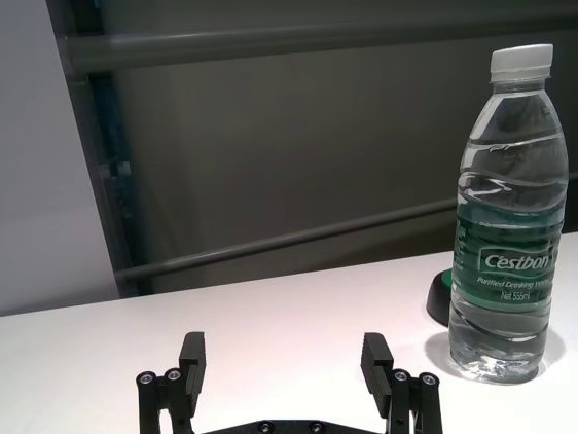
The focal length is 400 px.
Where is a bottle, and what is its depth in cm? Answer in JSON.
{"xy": [508, 237], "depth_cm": 25.7}
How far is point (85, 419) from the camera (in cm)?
30.1
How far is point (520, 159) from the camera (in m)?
0.243
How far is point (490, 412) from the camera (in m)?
0.265
